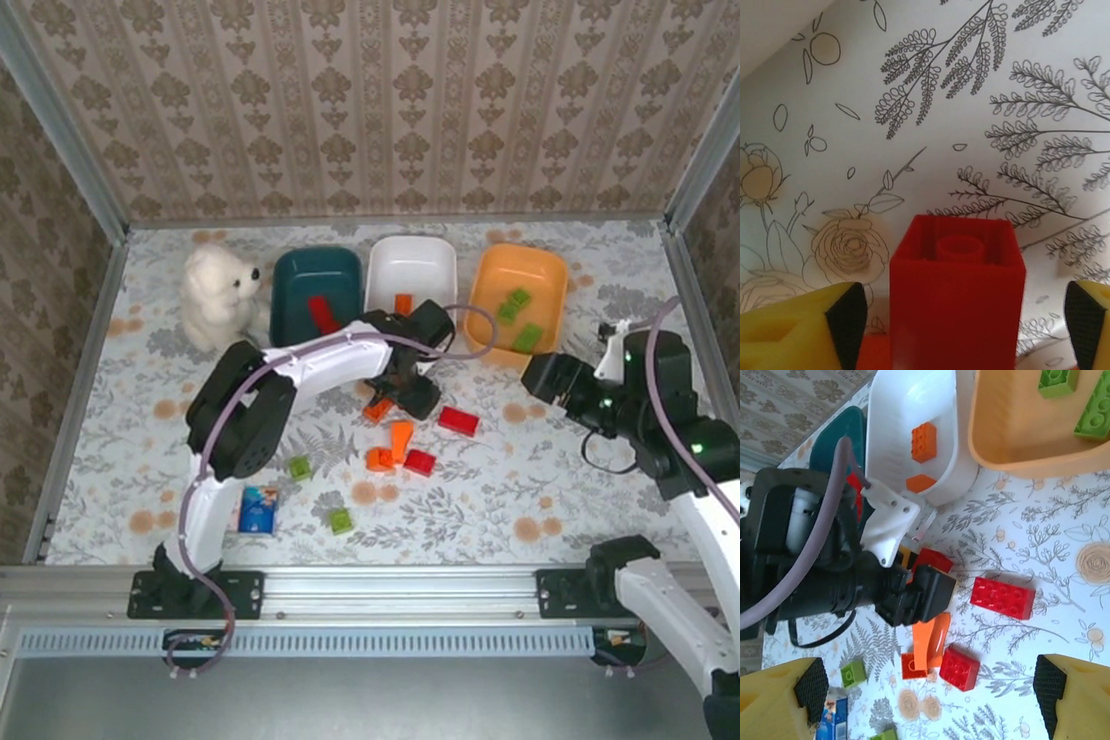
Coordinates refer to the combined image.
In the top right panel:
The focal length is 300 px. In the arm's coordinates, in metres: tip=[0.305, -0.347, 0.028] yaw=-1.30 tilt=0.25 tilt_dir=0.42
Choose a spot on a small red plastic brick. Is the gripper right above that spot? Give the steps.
Small red plastic brick: pixel (956, 284)
Going straight down, the gripper lands at: (965, 295)
Gap right in the image ~ -0.001 m
Gap up in the image ~ 0.017 m
Image right, in the arm's axes = (cos(yaw), sin(yaw)) = (cos(-1.30), sin(-1.30)) = (0.267, -0.964)
Image up, in the arm's axes = (-sin(yaw), cos(yaw)) = (0.964, 0.267)
Move = gap right * image right + gap up * image up = -0.001 * (0.267, -0.964) + 0.017 * (0.964, 0.267) = (0.016, 0.006) m
Target = tip + move = (0.305, -0.347) + (0.016, 0.006) = (0.321, -0.341) m
Length of the move = sqrt(0.016**2 + 0.006**2) = 0.017 m
Lined up (within 0.02 m)? 0.017 < 0.02, so yes
